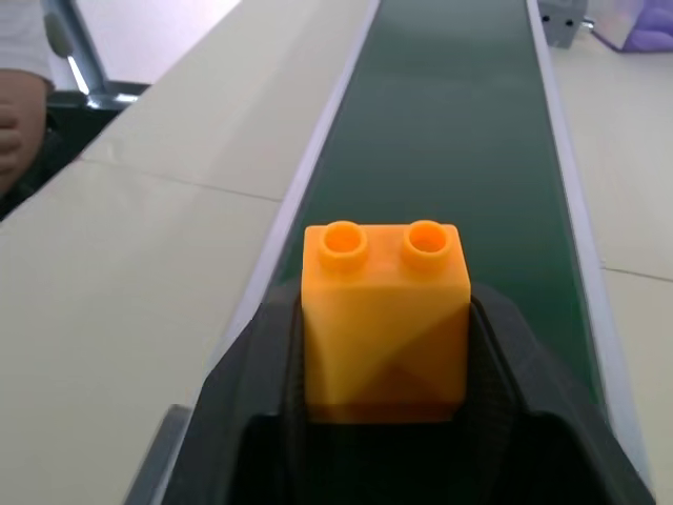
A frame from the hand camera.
Any block in view?
Yes
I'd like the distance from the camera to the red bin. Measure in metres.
Not in this picture
